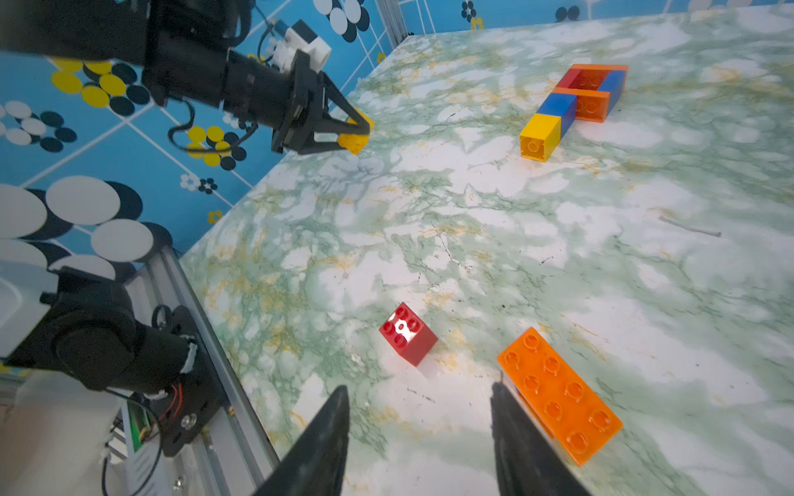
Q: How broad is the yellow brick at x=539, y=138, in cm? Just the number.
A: 5.0
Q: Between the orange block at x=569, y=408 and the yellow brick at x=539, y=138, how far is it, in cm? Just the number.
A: 26.0
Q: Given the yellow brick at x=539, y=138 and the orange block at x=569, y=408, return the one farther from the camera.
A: yellow brick
